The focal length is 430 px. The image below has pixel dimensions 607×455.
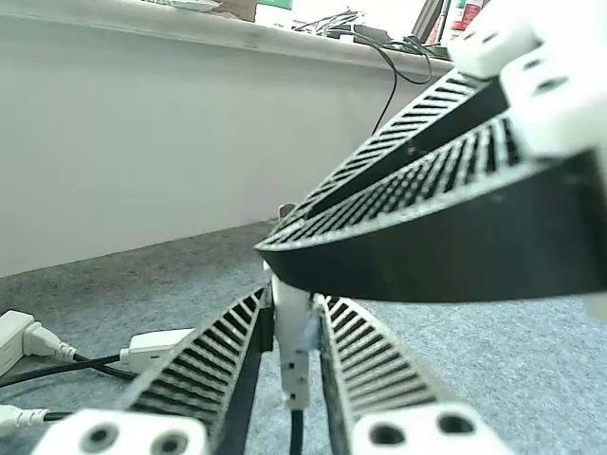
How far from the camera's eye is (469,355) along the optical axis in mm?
364

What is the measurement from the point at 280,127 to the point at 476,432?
57.4cm

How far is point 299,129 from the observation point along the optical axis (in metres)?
0.640

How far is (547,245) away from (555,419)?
310 mm

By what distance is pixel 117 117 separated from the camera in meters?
0.451

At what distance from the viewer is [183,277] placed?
0.452 meters

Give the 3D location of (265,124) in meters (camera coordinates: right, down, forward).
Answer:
(-0.052, -0.143, 0.592)

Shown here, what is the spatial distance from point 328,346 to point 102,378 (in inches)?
10.32

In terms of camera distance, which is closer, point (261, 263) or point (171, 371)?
point (171, 371)

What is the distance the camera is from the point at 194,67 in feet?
1.624

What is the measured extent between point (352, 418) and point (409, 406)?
1.1 cm

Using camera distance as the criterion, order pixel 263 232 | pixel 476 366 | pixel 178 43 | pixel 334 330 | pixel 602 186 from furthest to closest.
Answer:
pixel 263 232, pixel 178 43, pixel 476 366, pixel 334 330, pixel 602 186

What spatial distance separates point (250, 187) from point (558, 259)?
22.07 inches

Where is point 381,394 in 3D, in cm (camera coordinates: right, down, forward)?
(1.5, 3.3, 8.4)

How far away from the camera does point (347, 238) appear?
0.264 ft

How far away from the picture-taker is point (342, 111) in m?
0.696

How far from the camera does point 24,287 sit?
40.8cm

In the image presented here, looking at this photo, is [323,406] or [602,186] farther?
[323,406]

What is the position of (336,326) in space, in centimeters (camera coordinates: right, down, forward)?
(0.8, 2.4, 10.6)

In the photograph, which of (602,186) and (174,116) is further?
(174,116)

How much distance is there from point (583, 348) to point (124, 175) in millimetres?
489

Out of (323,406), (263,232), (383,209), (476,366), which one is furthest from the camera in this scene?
(263,232)

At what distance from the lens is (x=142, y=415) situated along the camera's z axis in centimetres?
7.3
